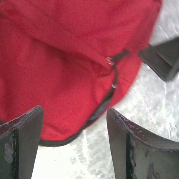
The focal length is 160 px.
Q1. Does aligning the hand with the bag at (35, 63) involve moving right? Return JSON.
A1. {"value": false}

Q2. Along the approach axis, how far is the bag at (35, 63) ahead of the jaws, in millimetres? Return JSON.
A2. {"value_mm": 153}

